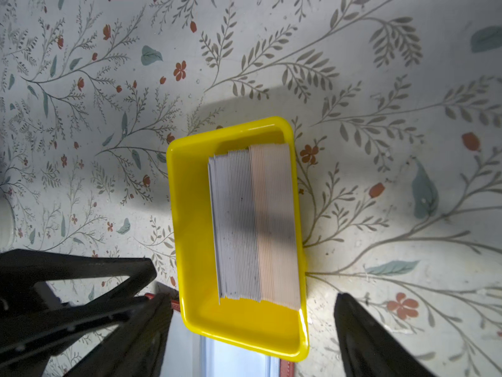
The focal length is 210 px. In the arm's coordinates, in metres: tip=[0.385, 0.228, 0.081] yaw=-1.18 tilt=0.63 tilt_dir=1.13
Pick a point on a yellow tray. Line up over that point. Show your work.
Yellow tray: at (265, 327)
Spot straight below the gripper: (275, 283)
Gap right in the image ≈ -0.016 m
Gap up in the image ≈ -0.041 m
Image right, in the arm's axes = (cos(yaw), sin(yaw)) = (cos(-1.18), sin(-1.18)) = (0.381, -0.925)
Image up, in the arm's axes = (-sin(yaw), cos(yaw)) = (0.925, 0.381)
Move = gap right × image right + gap up × image up = -0.016 × (0.381, -0.925) + (-0.041) × (0.925, 0.381) = (-0.044, -0.001) m
Target = tip + move = (0.385, 0.228) + (-0.044, -0.001) = (0.341, 0.227) m
Distance to move = √((-0.044)² + (-0.001)²) = 0.044 m
Lined up before moving (within 0.02 m)? 0.044 ≥ 0.02, so no
